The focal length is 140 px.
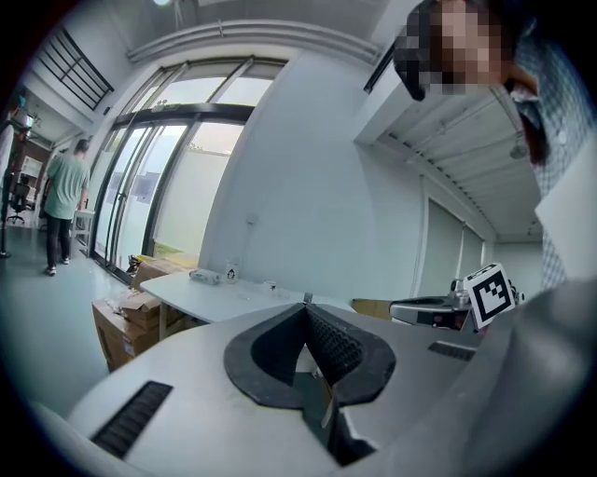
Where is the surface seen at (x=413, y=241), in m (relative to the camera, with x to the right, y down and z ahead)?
(1.373, 0.060, 1.460)

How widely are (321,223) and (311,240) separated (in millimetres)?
186

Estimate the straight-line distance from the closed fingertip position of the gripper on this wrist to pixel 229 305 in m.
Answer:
0.653

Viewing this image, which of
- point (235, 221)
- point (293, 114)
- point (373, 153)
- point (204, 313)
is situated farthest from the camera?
point (373, 153)

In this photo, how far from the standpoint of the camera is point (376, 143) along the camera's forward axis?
52.96 inches

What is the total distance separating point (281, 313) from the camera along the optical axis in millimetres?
94

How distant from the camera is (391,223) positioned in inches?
54.94

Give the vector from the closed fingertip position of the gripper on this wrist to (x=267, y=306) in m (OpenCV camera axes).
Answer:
(-0.186, 0.310, 0.563)

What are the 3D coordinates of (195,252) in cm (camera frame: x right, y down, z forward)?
(-117.7, 16.8, 134.0)

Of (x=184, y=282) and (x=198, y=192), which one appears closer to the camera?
(x=184, y=282)

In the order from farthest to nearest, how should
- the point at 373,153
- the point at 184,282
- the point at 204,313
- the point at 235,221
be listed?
the point at 373,153 > the point at 235,221 > the point at 184,282 > the point at 204,313

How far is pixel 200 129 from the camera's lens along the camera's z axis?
142.7 cm

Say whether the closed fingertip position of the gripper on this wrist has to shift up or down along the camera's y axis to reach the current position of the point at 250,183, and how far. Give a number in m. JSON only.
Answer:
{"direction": "up", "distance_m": 0.524}

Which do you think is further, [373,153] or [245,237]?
[373,153]

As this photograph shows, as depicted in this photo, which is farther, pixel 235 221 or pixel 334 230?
pixel 334 230

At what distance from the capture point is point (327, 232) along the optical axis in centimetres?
125.0

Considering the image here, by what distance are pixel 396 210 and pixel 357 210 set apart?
55.4cm

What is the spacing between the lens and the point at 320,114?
51.41 inches

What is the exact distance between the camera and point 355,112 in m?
1.396

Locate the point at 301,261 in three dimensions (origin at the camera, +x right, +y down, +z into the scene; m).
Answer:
(0.001, 0.211, 1.196)

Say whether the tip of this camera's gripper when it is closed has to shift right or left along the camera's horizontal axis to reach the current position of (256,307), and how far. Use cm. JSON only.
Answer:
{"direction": "left", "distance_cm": 23.4}

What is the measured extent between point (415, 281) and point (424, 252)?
0.401 metres

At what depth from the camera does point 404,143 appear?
4.514ft

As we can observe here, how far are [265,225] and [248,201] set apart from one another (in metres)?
0.261

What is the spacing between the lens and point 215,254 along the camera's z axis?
3.556 ft

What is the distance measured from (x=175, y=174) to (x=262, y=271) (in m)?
1.679

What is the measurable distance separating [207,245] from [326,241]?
103.8 centimetres
